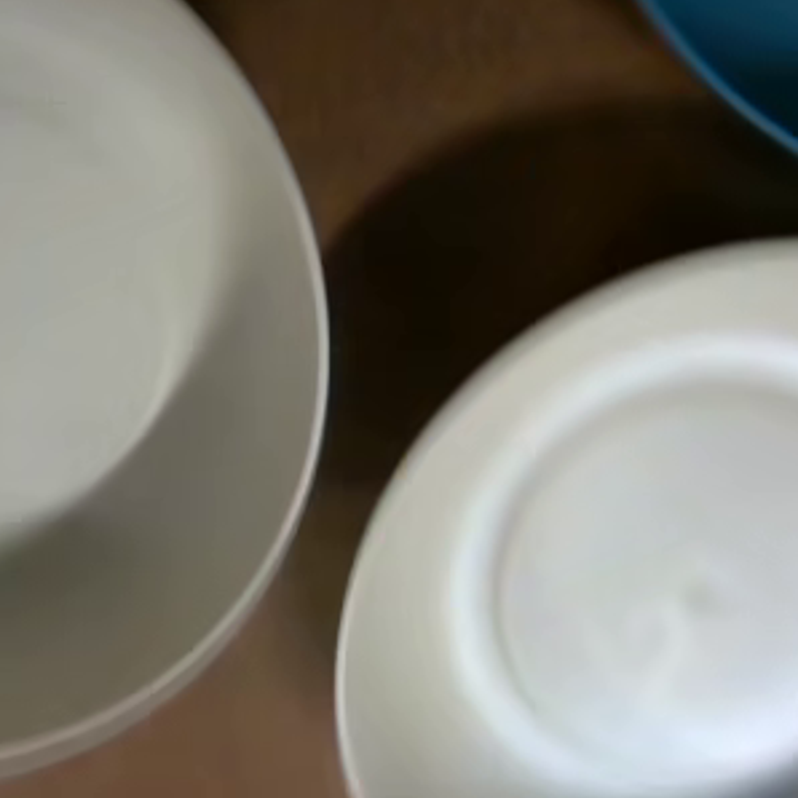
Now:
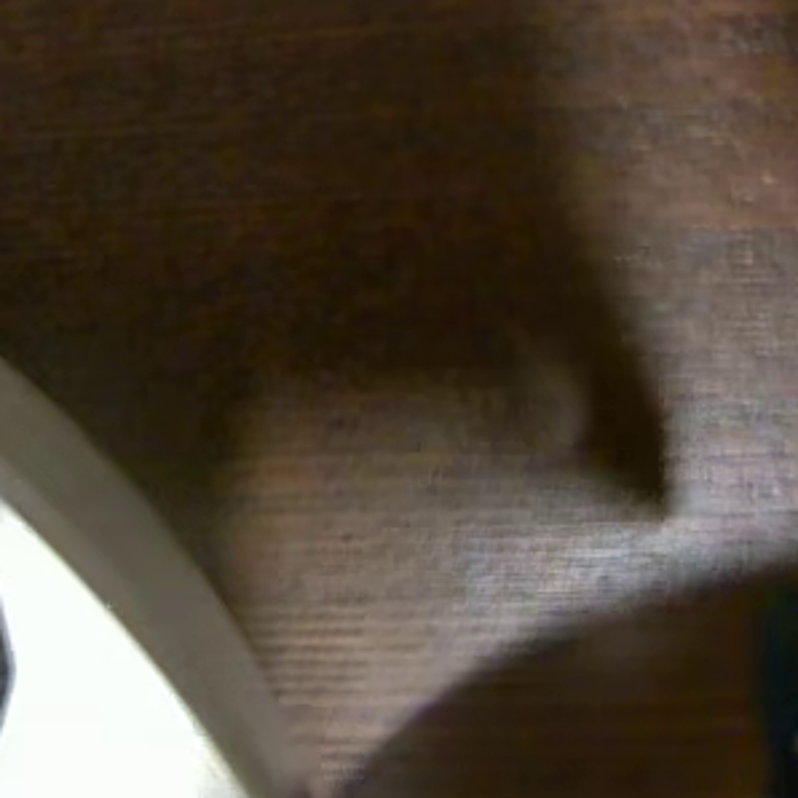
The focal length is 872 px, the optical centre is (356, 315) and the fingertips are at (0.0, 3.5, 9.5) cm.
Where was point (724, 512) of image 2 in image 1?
[475, 99]
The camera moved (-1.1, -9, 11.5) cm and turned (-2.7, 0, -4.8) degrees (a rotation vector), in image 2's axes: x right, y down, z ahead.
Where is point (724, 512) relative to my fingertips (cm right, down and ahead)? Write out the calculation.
Match in image 1: (475, 99)
Lens distortion: small
Without the rotation = (475, 99) rotated by (2.7, 0, 4.8) degrees = (496, 66)
Disparity in y = 66 − 512 = -446 px
Pixels from centre = 66 − 315 = -249 px
Depth = (focal length × move down − pixels from centre × move ahead) ÷ disparity = (872 × (-9) − (-249) × 11.5) ÷ (-446) = (-7848 − (-2863.5)) ÷ (-446) = -4984.5 ÷ (-446) = 11.2 cm
Right of the camera = (x − centre x) × depth ÷ focal length = (724 − 356) × 11.2 ÷ 872 = 4.7 cm
Down from the camera = (y − centre y) × depth ÷ focal length = (512 − 315) × 11.2 ÷ 872 = 2.5 cm
Offset = (right, down, depth) − fingertips = (4.7, 2.5, 11.2) − (0.0, 3.5, 9.5) = (4.7, -1.0, 1.7) cm
If I closed now, would that point be between the fingertips? no
